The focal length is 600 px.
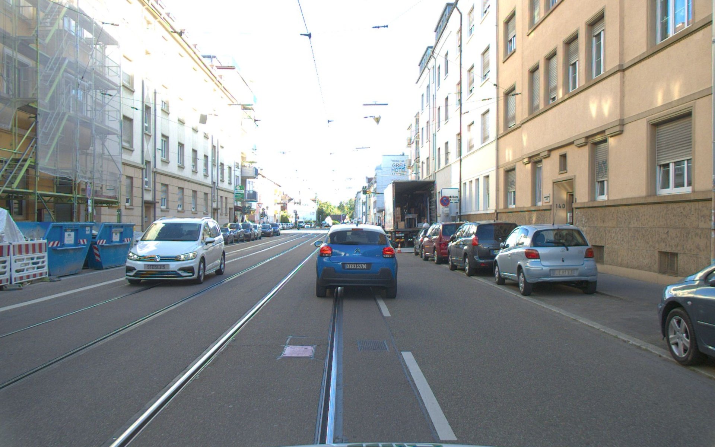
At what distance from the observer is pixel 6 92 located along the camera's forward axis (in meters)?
21.8

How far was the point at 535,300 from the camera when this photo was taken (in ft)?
40.5

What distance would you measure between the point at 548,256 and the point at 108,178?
20.8 meters

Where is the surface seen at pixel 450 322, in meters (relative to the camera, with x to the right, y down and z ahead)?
(1.35, 1.52, 9.37)

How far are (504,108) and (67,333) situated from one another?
2392 cm

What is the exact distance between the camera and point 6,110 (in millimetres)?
21866

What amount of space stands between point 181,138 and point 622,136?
3608 centimetres

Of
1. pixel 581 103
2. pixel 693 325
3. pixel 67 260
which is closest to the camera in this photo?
pixel 693 325

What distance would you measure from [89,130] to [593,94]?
21252mm

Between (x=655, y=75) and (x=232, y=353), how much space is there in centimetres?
1268

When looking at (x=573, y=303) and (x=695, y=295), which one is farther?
(x=573, y=303)

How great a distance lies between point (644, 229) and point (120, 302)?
492 inches

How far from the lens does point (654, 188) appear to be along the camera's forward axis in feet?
49.3

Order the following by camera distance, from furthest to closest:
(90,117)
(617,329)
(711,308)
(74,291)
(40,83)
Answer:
1. (90,117)
2. (40,83)
3. (74,291)
4. (617,329)
5. (711,308)

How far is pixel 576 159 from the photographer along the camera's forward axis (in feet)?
65.2

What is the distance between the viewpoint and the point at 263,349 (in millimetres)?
7268

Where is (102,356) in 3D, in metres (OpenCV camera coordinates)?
(-2.99, 1.49, 6.90)

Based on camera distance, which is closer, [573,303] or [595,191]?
[573,303]

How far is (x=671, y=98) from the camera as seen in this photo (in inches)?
556

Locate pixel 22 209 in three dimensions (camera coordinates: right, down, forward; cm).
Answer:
(-1342, -39, 2364)

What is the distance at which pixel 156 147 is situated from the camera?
130 ft

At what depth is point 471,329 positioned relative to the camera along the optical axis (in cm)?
877

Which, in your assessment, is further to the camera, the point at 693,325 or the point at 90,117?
the point at 90,117
